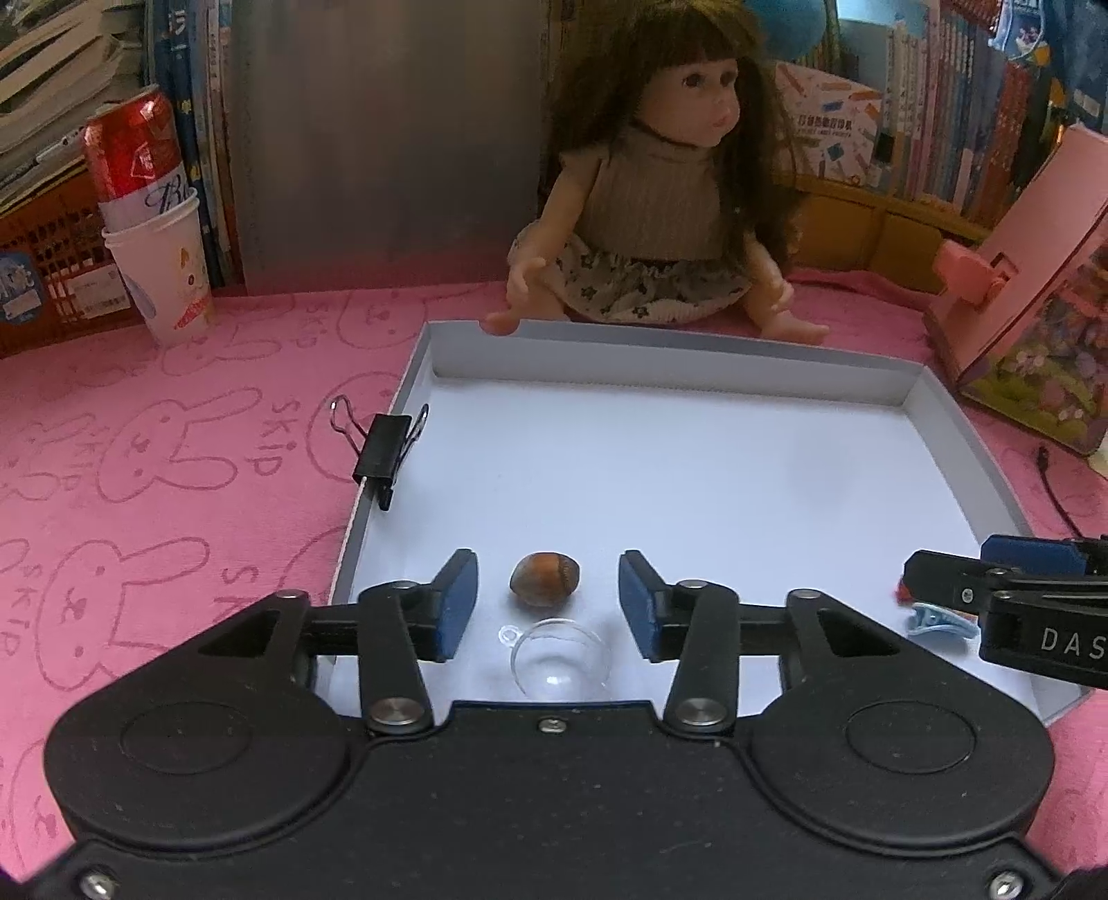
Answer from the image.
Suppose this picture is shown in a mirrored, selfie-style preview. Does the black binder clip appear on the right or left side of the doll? right
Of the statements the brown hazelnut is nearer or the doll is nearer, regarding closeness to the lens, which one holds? the brown hazelnut is nearer
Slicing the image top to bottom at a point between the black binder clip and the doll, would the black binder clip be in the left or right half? left
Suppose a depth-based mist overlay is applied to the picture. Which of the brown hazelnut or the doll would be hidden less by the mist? the brown hazelnut
